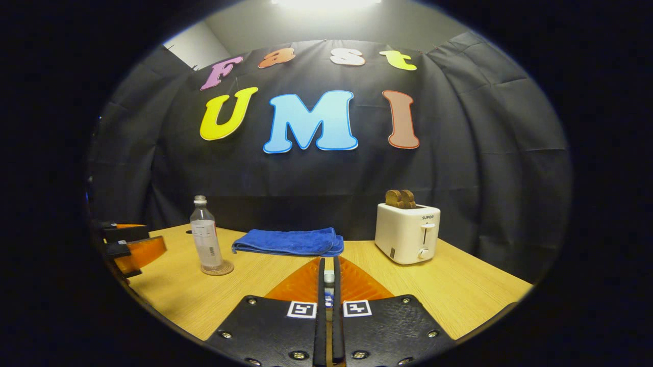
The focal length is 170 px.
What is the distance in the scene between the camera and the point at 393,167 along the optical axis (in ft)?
1.913

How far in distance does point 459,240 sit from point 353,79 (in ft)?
3.064

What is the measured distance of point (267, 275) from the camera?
1.037 ft

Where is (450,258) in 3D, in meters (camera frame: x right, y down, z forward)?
(0.357, 0.235, 0.332)

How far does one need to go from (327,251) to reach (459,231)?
55.2 cm

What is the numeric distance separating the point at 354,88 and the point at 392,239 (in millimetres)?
682

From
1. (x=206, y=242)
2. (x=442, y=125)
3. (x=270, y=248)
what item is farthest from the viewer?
(x=442, y=125)

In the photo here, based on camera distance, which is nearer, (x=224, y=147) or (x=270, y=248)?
(x=270, y=248)

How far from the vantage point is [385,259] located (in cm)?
40.7

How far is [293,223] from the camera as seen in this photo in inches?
23.53

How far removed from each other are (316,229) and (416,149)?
0.542 metres

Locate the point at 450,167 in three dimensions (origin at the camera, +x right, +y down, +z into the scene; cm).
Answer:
(52.0, -9.6, 54.7)

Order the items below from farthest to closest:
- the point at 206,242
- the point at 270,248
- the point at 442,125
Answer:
the point at 442,125, the point at 270,248, the point at 206,242

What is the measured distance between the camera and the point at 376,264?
0.383 metres

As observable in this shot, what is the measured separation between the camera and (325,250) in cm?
46.0

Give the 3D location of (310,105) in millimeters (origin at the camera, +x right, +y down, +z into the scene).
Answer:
(-68, -383, 591)

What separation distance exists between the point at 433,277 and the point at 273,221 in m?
0.574

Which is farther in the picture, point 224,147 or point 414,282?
point 224,147

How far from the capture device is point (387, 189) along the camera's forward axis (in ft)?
1.912

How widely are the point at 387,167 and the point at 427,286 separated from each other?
47.6cm

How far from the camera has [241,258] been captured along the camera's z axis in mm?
388

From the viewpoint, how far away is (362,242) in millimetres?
569

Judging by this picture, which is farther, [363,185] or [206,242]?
[363,185]
